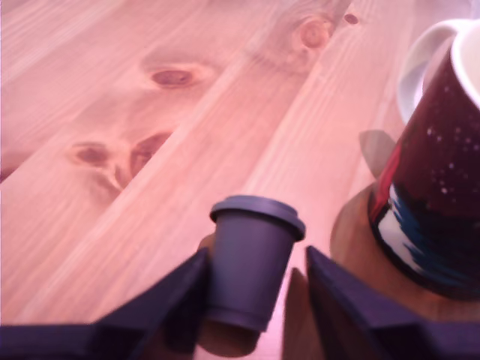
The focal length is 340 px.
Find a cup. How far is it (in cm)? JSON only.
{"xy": [257, 232], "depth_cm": 11.2}
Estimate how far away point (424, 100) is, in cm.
11.2
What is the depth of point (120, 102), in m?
0.181
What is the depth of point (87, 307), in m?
0.122
